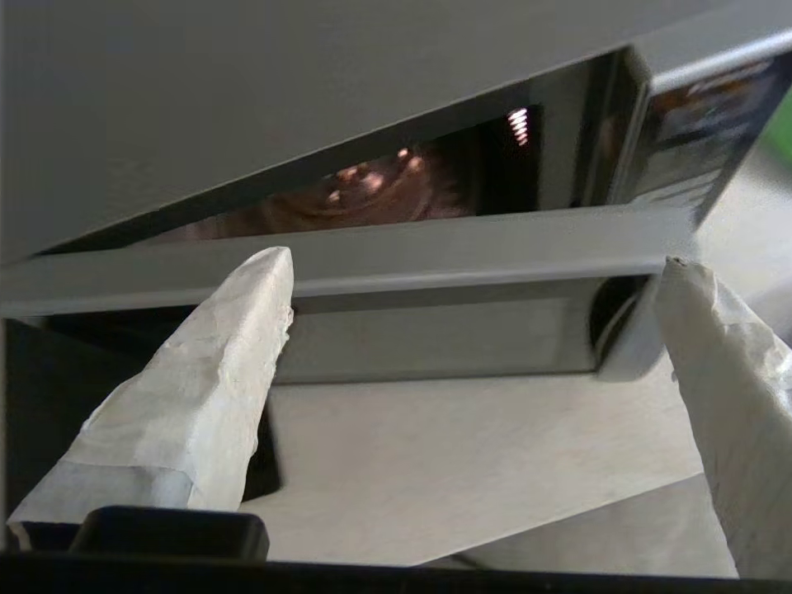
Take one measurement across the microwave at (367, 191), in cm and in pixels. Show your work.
Real span ~ 49.3 cm
Edges: (2, 191), (721, 191)
Apparent span = 721 - 2 = 719 px
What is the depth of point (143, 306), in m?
0.278
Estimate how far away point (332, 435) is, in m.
0.513
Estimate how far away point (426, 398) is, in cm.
51.2
